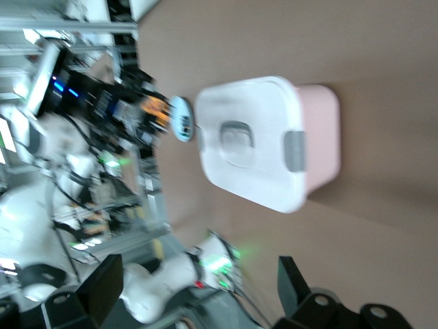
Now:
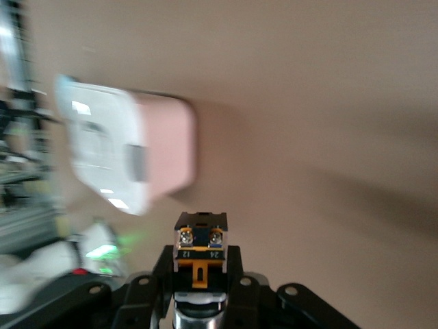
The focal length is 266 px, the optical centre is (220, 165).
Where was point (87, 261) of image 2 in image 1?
[205, 274]
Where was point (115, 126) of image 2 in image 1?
[269, 114]
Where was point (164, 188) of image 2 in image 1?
[316, 181]
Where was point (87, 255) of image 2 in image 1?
[205, 267]
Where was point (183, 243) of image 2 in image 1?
moved
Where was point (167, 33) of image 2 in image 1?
[301, 20]
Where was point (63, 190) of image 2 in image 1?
[172, 208]
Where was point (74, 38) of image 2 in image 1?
[187, 59]
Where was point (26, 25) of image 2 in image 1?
[138, 63]
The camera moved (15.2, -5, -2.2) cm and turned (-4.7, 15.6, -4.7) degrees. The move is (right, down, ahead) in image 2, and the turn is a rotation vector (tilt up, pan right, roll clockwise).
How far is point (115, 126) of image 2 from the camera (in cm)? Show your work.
In image 1: (269, 114)
Lens distortion: small
With the camera's turn undone = (269, 114) rotated by (4.7, -15.6, 4.7) degrees = (201, 93)
Shift in x = 201 - 115 = 86 px
Pixels from centre = 201 - 220 = -19 px
Depth = (focal length · move right - pixels from centre · move ahead) / shift = (266 · 15.2 - (-19) · (-2.2)) / 86 = (4043.2 - 41.8) / 86 = 4001.4 / 86 = 46.5 cm
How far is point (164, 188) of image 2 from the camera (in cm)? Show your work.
In image 1: (316, 181)
Lens distortion: small
With the camera's turn undone = (316, 181) rotated by (4.7, -15.6, 4.7) degrees = (239, 163)
Shift in x = 239 - 164 = 75 px
Pixels from centre = 239 - 220 = 19 px
Depth = (focal length · move right - pixels from centre · move ahead) / shift = (266 · 15.2 - 19 · (-2.2)) / 75 = (4043.2 - (-41.8)) / 75 = 4085 / 75 = 54.5 cm
